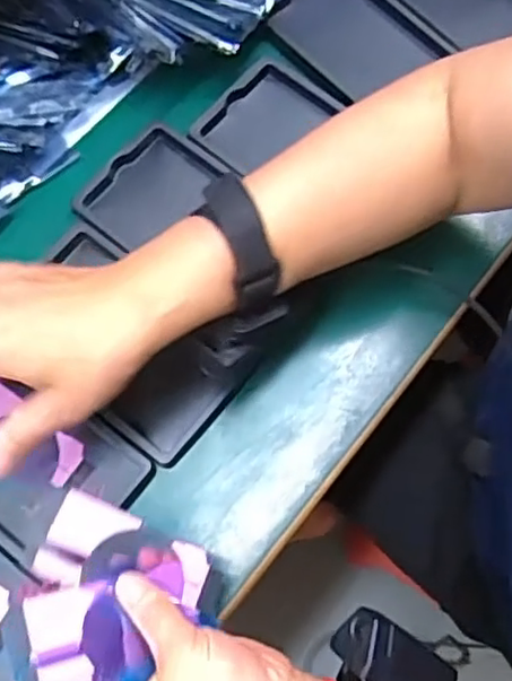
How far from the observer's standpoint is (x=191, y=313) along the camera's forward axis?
369mm

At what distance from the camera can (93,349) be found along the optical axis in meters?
0.358

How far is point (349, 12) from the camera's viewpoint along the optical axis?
570mm

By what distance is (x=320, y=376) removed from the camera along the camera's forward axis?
47.8 cm

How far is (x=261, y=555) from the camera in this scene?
0.450m

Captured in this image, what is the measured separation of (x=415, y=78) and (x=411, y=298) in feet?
0.482

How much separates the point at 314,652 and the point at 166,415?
0.730 metres

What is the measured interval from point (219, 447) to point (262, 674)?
0.490 feet

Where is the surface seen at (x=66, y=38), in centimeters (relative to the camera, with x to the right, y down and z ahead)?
(-13.4, -21.5, 52.3)

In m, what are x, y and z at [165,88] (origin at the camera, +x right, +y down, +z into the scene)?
(-0.069, -0.196, 0.568)

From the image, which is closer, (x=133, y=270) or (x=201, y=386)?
(x=133, y=270)

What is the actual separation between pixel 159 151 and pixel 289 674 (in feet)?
1.189

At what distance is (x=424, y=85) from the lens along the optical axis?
1.304ft

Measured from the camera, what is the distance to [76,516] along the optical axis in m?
0.388

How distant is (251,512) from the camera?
1.501 feet

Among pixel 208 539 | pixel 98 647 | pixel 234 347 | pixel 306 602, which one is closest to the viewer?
pixel 98 647

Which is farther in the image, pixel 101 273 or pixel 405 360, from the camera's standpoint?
pixel 405 360

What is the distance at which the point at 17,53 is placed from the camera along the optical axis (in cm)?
52.2

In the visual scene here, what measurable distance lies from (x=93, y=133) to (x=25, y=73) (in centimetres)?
6.0

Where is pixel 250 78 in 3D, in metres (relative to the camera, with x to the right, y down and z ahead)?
(-0.003, -0.199, 0.551)

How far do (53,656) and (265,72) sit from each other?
0.421 m

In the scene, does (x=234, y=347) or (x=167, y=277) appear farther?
(x=234, y=347)

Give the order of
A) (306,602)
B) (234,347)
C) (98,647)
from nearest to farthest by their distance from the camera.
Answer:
(98,647) → (234,347) → (306,602)
